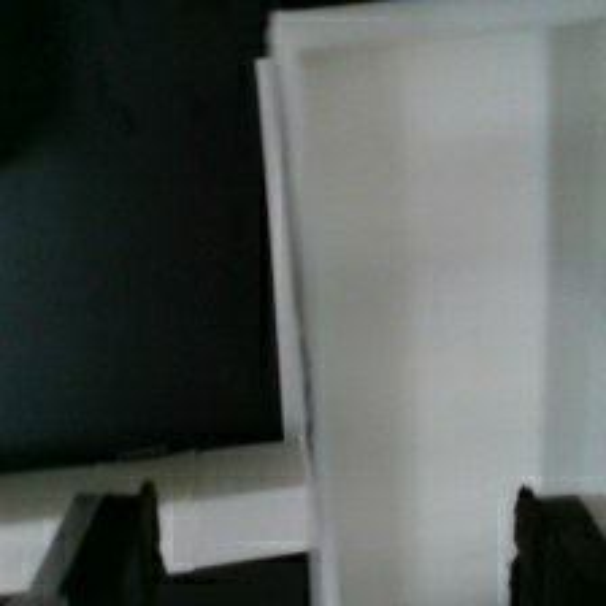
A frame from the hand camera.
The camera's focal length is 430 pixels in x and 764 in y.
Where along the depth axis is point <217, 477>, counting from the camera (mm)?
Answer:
Roughly 212 millimetres from the viewpoint.
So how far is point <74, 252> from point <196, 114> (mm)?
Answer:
Straight line: 69 millimetres.
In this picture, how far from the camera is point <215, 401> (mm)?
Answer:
Roughly 224 millimetres.
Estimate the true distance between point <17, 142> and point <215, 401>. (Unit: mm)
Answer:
Looks like 113 millimetres.
